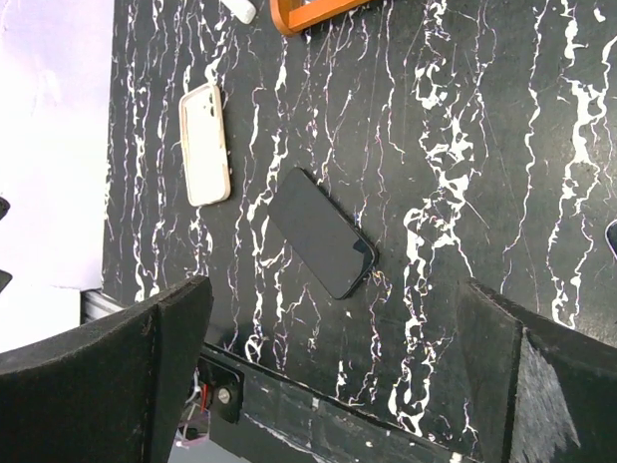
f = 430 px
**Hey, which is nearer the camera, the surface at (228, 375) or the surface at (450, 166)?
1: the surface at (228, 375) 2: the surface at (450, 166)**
2

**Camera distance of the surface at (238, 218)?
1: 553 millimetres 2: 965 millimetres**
1

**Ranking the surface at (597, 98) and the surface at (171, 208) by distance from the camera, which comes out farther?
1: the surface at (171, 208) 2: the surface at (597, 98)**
1

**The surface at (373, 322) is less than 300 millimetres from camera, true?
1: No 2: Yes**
1

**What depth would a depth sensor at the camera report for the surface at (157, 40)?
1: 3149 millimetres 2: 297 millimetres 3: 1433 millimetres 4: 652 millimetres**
4

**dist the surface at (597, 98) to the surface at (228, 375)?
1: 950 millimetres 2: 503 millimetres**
2

